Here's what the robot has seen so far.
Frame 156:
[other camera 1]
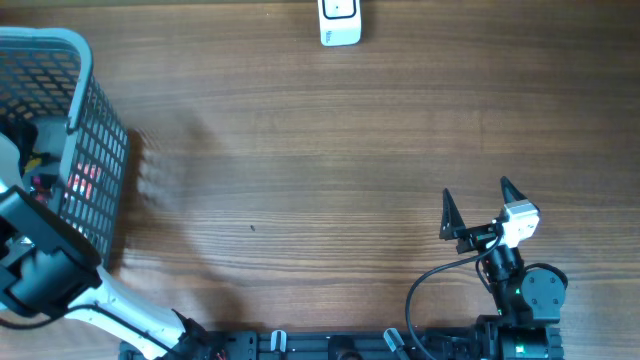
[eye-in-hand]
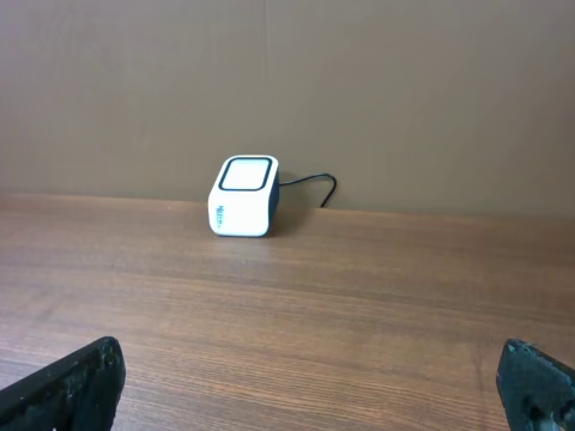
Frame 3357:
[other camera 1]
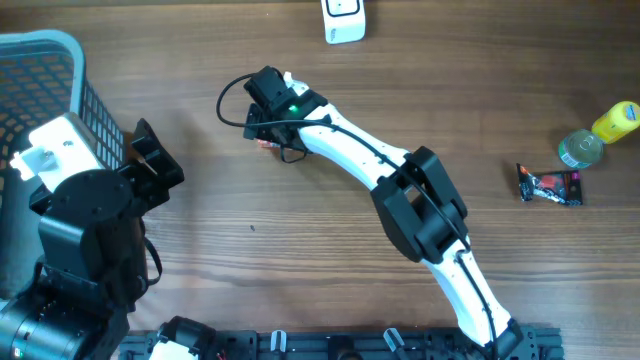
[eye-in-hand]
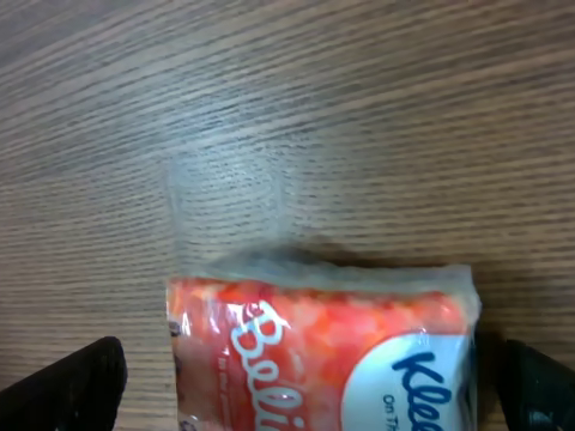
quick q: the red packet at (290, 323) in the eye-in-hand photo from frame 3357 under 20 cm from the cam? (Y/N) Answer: Y
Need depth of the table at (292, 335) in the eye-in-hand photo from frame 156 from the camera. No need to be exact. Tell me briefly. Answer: 38 cm, roughly.
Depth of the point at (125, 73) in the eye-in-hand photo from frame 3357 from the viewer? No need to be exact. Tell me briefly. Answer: Roughly 13 cm.
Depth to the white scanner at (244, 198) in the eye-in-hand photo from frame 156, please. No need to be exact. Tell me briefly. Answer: Close to 55 cm.
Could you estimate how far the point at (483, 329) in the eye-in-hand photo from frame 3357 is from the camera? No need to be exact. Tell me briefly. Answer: Around 10 cm.
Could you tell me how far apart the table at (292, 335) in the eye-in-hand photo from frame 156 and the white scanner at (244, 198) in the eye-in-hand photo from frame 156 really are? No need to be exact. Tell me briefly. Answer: Around 23 cm, point to point.
